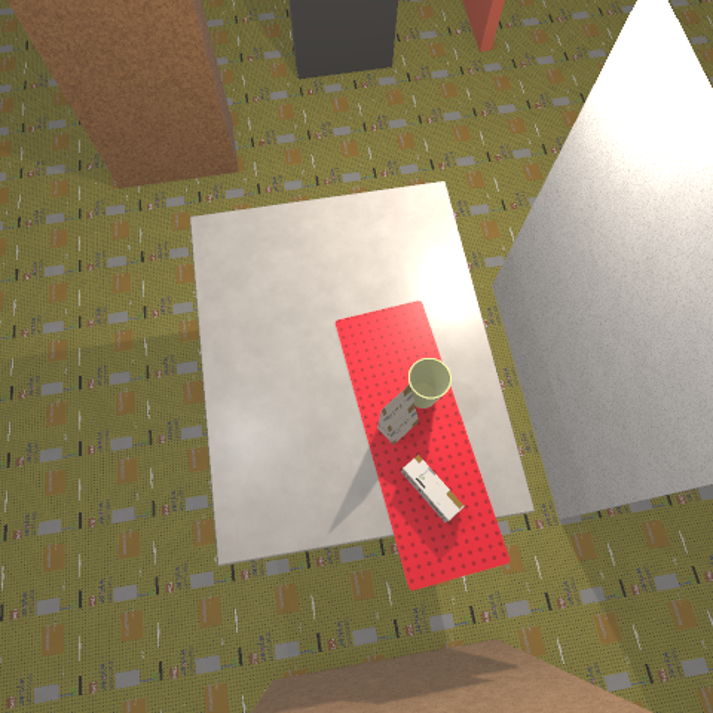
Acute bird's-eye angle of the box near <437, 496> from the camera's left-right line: 49 degrees
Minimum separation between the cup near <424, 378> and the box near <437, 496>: 10 centimetres
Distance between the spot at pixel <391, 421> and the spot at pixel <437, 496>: 17 centimetres
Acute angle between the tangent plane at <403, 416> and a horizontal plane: 72 degrees
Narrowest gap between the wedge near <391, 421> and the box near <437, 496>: 5 centimetres
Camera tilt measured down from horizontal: 69 degrees
